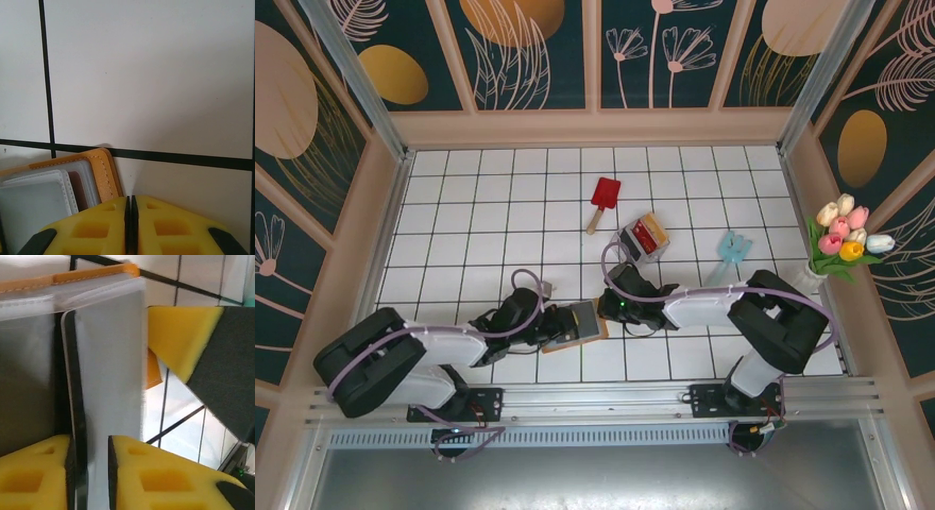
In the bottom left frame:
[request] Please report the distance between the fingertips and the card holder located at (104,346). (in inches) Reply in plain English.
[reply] Distance is 1.3 inches.
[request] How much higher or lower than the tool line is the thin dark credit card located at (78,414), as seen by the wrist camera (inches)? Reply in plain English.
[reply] 0.5 inches up.
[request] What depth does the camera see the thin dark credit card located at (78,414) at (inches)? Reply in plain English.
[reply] Looks like 3.6 inches.
